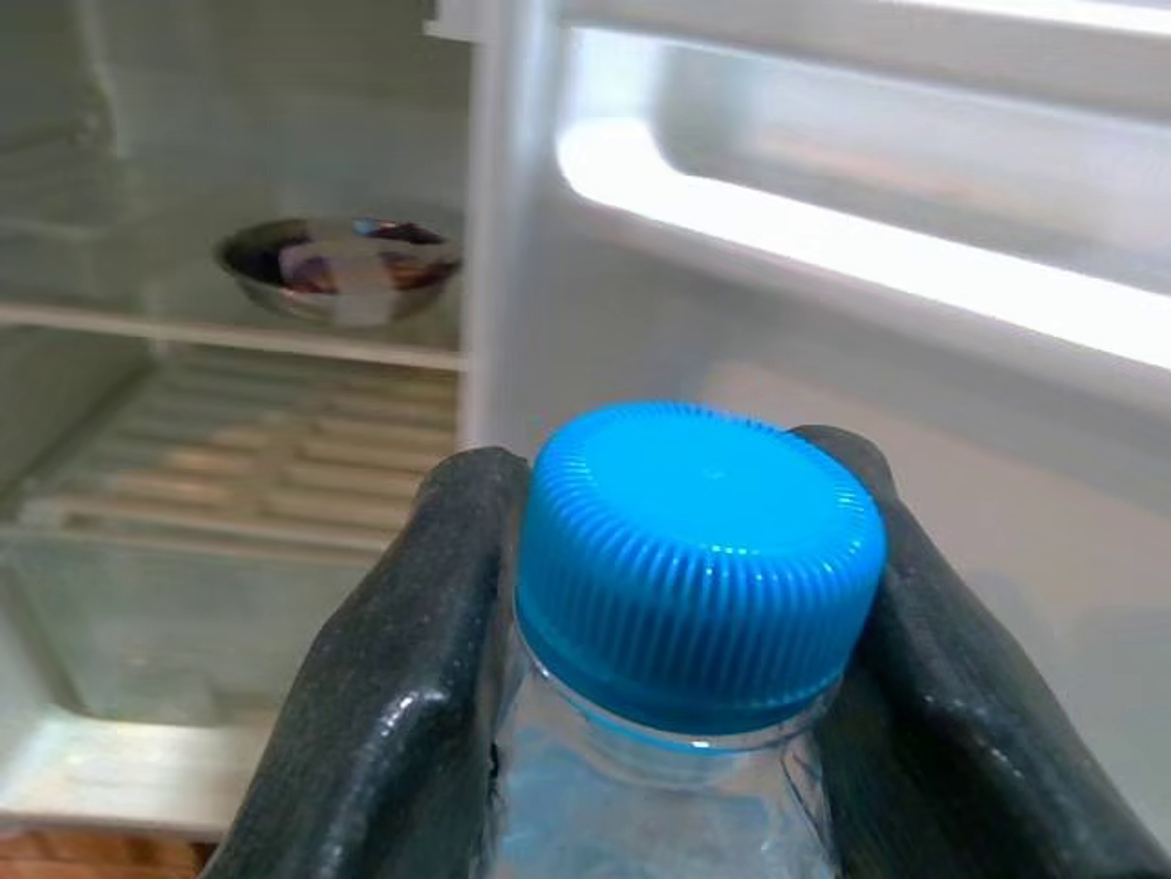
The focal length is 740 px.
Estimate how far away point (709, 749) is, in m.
0.06
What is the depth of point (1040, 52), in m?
0.13
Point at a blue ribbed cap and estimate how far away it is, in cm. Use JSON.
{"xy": [698, 575], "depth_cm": 5.8}
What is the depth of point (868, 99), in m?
0.15
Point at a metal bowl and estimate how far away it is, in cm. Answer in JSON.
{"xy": [246, 255], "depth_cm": 50.9}
